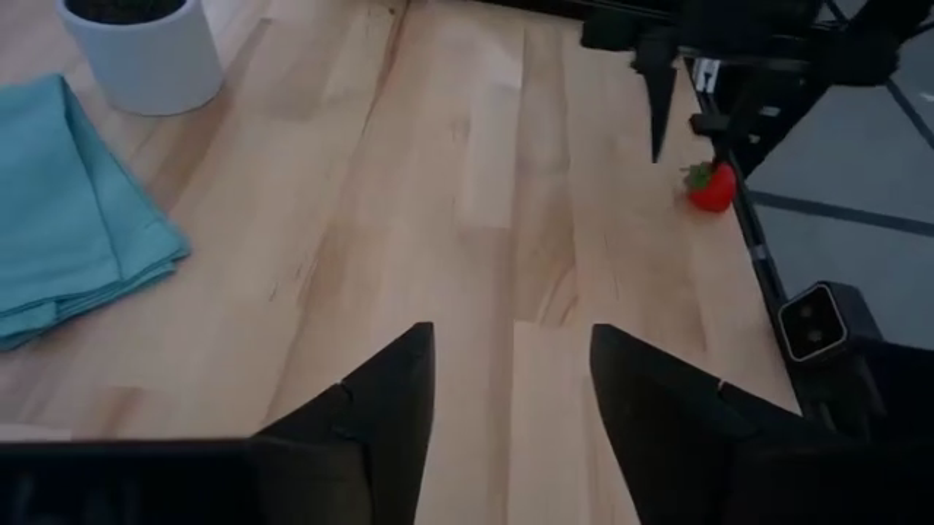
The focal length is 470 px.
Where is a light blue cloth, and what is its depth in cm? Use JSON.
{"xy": [92, 245], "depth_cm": 30.0}
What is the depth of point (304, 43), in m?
0.479
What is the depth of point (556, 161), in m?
0.428
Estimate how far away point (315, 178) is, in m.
0.374
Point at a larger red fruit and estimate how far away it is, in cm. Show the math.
Location: (708, 181)
Edge pixels: (688, 187), (736, 187)
Apparent size = 736 - 688 = 48 px
True size ~ 4.0 cm
Depth = focal length * true size / apparent size = 470 * 4.0 / 48 = 39.2 cm
